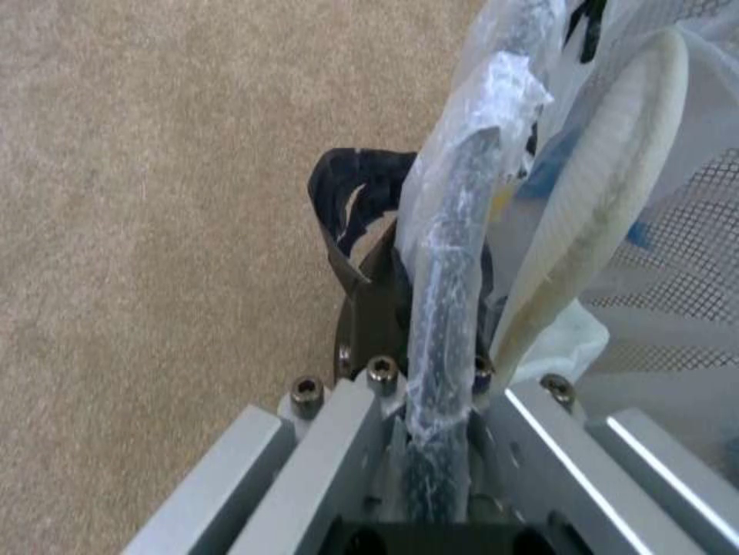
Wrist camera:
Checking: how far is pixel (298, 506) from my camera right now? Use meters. Roughly 0.065 m.
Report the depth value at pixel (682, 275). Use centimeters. Roughly 19.9 cm.
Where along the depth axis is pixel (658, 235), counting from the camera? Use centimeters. I'd say 20.1 cm.
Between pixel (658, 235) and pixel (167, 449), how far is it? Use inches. 14.7 in
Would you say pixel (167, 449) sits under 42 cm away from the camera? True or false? True.
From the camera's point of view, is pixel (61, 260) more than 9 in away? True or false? True.
